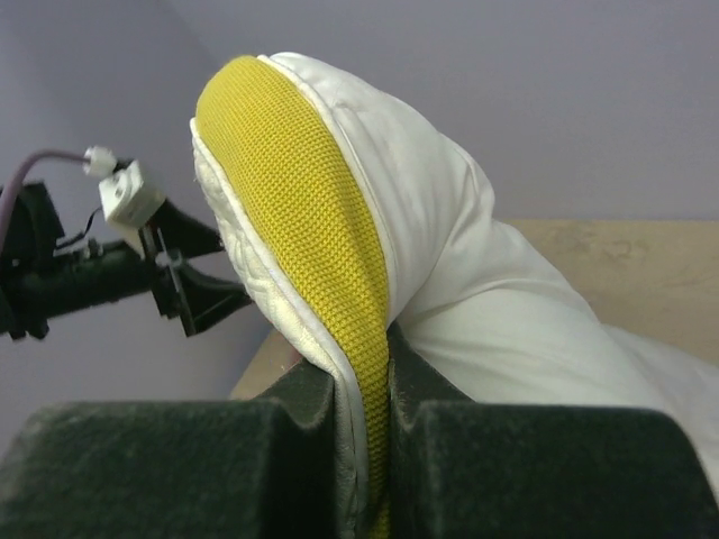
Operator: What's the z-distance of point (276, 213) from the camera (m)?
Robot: Depth: 0.100 metres.
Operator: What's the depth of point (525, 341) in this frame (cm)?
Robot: Approximately 15.6 centimetres.
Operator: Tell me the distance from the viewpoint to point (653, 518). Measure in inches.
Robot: The camera is 1.2 inches from point (653, 518).
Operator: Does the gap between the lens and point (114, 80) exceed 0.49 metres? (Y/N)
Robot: Y.
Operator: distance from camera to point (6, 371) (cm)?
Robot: I'd say 60.4 centimetres.
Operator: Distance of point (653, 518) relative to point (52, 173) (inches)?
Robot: Best guess: 30.6 inches.
